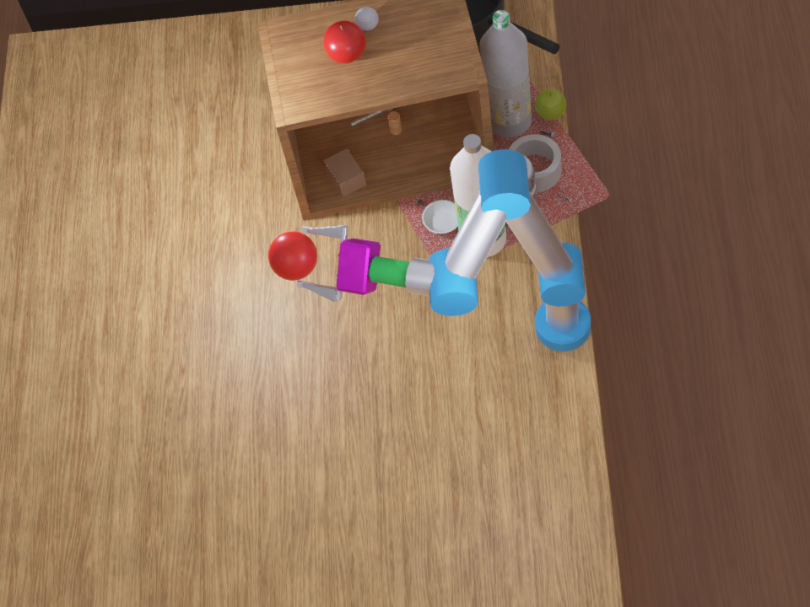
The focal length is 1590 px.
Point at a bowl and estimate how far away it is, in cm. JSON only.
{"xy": [440, 217], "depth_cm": 302.5}
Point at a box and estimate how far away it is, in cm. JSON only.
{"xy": [344, 172], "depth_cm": 303.1}
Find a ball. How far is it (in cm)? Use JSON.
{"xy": [366, 18], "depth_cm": 285.5}
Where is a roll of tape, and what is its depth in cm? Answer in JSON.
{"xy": [545, 150], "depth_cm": 305.5}
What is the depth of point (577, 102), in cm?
395.5
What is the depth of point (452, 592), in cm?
265.5
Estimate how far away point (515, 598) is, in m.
2.638
